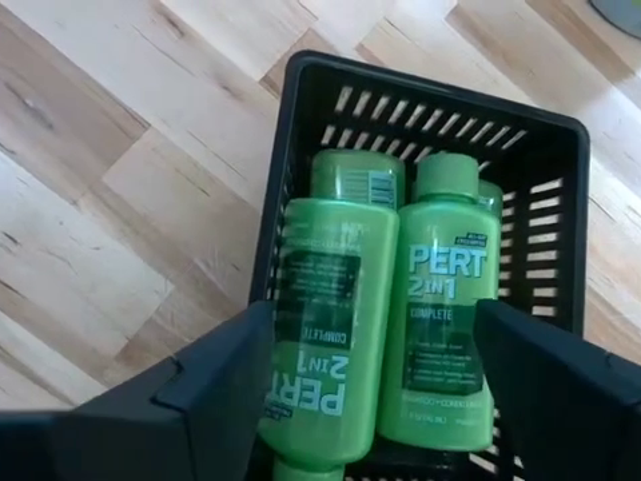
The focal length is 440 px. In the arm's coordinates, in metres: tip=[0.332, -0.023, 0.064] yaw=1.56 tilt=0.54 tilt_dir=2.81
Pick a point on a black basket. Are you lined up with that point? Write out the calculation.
Black basket: pixel (545, 134)
Spot straight below the gripper: (362, 312)
Error right in the picture: about 0.071 m
Error up in the picture: about 0.065 m
Picture right, in the arm's axes = (cos(yaw), sin(yaw)) = (cos(1.56), sin(1.56)) = (0.011, 1.000)
Picture up, in the arm's axes = (-sin(yaw), cos(yaw)) = (-1.000, 0.011)
Move = error right * picture right + error up * picture up = 0.071 * (0.011, 1.000) + 0.065 * (-1.000, 0.011) = (-0.064, 0.072) m
Goal = tip + move = (0.332, -0.023) + (-0.064, 0.072) = (0.268, 0.049) m
Length of the move = sqrt((-0.064)^2 + 0.072^2) = 0.096 m
Lined up (within 0.02 m)? 0.096 >= 0.02, so no
